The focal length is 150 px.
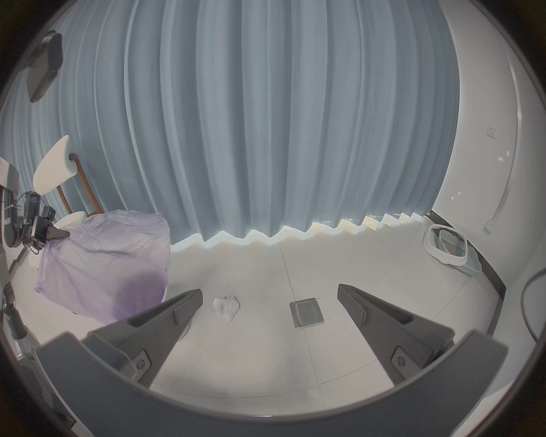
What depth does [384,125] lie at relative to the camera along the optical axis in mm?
537

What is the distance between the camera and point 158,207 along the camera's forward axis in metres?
0.637

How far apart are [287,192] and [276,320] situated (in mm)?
600

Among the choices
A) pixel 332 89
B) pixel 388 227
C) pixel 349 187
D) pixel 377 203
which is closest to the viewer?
pixel 332 89

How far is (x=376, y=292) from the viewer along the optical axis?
0.550 meters

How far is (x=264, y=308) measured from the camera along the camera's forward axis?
0.541 meters

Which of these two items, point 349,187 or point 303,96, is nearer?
point 303,96

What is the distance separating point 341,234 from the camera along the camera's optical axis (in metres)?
0.894

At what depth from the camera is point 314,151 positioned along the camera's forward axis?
61.7cm

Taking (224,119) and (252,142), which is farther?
(252,142)

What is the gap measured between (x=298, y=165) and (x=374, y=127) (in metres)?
0.424

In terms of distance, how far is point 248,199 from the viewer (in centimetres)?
75.7

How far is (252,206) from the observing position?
78.1 centimetres

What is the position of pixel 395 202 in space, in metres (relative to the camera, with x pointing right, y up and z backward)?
(0.856, 0.113, -0.844)

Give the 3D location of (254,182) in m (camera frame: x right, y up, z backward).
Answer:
(-0.087, 0.178, -0.705)

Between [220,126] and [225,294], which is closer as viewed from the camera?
[220,126]

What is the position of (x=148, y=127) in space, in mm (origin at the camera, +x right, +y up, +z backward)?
(-540, 400, -456)

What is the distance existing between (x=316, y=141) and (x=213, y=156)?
0.465 meters

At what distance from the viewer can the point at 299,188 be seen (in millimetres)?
743

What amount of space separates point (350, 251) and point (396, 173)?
545 millimetres

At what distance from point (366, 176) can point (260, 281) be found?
2.523ft

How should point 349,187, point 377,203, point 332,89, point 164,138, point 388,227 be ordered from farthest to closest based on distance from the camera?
1. point 388,227
2. point 377,203
3. point 349,187
4. point 164,138
5. point 332,89

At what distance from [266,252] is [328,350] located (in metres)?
0.537
